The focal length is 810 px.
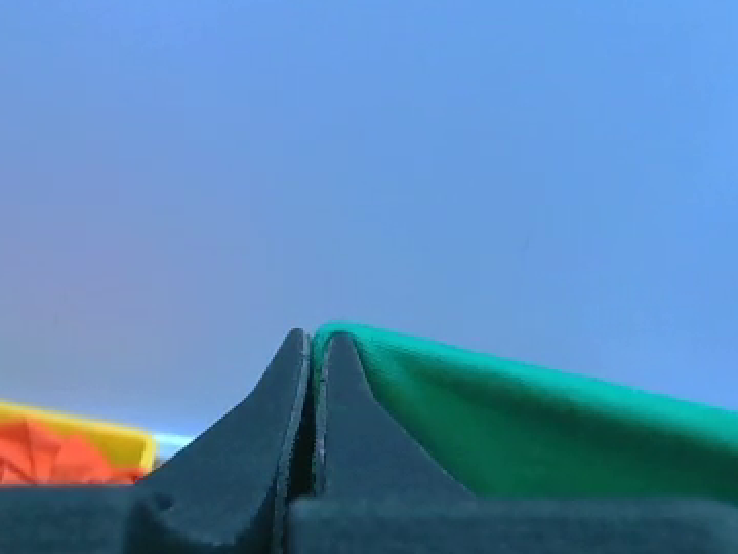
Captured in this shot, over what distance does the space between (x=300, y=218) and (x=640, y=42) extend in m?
0.350

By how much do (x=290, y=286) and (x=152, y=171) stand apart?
179 mm

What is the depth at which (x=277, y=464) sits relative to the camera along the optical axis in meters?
0.087

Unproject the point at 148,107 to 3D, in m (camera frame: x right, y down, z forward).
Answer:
(-0.193, -0.148, 0.695)

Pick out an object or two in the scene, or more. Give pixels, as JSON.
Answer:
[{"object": "green cloth", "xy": [677, 454]}]

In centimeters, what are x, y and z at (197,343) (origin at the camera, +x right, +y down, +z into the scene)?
(-17.8, 6.9, 83.5)

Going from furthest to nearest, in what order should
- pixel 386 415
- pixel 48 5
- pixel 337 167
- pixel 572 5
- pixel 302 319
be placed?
pixel 302 319 > pixel 337 167 > pixel 572 5 > pixel 48 5 > pixel 386 415

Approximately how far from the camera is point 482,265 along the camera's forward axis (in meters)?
0.823

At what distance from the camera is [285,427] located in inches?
3.83

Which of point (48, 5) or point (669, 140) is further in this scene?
point (669, 140)

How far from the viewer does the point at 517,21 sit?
0.690 m

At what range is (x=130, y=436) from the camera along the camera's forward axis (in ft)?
2.604

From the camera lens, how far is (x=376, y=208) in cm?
77.4

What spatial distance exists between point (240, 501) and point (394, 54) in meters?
0.657

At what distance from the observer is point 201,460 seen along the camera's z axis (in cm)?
8.6

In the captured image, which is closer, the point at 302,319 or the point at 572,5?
the point at 572,5

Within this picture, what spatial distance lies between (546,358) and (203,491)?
2.797ft

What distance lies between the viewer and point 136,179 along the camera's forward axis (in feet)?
2.393
